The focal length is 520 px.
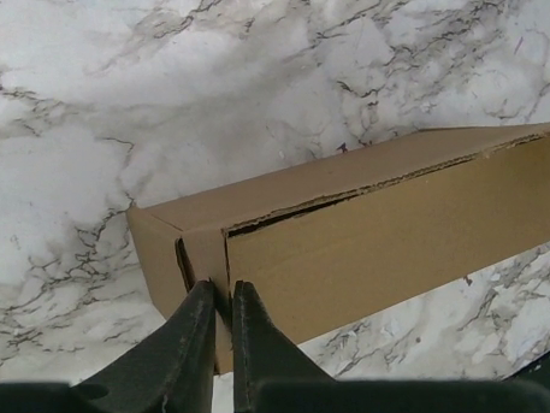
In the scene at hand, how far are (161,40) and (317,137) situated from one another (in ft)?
0.317

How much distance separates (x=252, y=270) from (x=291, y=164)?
122mm

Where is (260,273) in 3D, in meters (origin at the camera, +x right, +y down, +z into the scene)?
(-0.005, 0.023, 0.173)

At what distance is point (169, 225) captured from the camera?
192 millimetres

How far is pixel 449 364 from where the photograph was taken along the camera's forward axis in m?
0.362

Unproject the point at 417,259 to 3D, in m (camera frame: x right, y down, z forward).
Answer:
(0.054, 0.020, 0.202)

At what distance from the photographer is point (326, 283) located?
185mm

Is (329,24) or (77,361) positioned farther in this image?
(329,24)

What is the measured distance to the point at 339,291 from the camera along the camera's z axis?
18.8 centimetres

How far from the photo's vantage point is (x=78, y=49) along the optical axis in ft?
0.751

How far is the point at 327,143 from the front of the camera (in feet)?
0.958

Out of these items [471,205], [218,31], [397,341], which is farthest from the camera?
[397,341]

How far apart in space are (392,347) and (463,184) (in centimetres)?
16.3

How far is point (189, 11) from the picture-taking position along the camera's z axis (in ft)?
0.814

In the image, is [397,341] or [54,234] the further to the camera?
[397,341]

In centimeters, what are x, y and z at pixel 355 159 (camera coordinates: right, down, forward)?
(4.0, -2.3, 26.3)

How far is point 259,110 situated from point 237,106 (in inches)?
0.47

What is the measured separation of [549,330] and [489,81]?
200 mm

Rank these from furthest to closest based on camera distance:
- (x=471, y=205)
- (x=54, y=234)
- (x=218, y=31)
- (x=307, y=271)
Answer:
(x=218, y=31) > (x=54, y=234) > (x=471, y=205) > (x=307, y=271)

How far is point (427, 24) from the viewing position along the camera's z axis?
1.015 feet

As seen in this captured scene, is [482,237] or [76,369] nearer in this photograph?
[482,237]

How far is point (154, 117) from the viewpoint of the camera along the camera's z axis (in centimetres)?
24.8

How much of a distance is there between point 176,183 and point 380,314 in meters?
0.157
